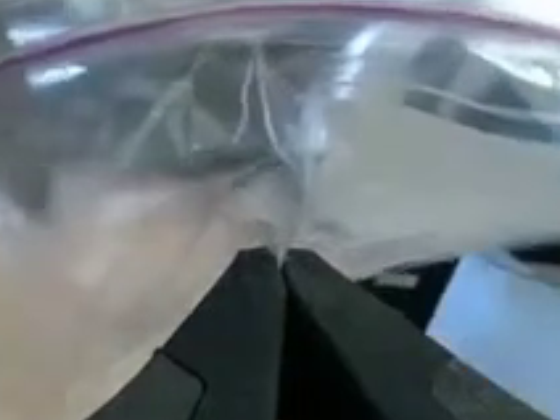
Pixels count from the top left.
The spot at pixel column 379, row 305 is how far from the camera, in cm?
8.8 centimeters

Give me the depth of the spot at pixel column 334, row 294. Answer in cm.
9.0 centimeters

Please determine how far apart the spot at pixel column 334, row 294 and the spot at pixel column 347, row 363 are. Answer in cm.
1.5 centimeters

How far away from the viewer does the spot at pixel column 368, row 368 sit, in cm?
7.4 centimeters

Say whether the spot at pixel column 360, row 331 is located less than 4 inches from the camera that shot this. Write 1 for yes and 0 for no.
1

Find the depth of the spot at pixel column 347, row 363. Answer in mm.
75 millimeters

